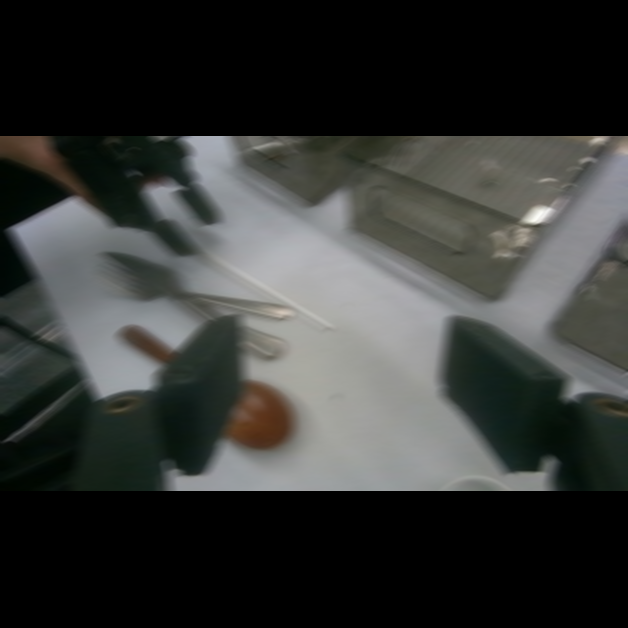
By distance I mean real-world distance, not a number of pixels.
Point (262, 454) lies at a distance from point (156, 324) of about 15.4 cm.
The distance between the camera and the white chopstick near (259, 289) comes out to 28.9 cm.
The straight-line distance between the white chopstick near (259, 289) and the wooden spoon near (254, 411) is 12.1 cm.
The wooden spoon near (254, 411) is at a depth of 20.2 cm.
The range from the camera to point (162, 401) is 6.6 cm.
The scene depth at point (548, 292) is 24.3 cm.
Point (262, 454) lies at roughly 20.9 cm from the camera.
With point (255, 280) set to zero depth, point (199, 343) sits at -21.5 cm.
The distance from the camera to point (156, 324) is 28.4 cm.
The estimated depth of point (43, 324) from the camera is 122.7 cm.
